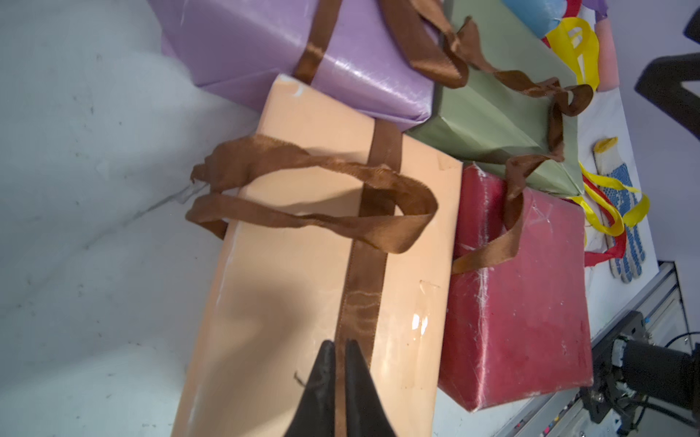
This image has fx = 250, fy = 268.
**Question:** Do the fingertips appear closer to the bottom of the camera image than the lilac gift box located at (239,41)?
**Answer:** Yes

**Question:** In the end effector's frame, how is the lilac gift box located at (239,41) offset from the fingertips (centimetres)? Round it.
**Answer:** Left 5 centimetres, up 10 centimetres and forward 7 centimetres

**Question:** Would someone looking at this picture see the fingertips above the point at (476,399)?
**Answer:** Yes

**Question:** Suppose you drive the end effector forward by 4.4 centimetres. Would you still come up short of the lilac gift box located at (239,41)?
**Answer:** Yes

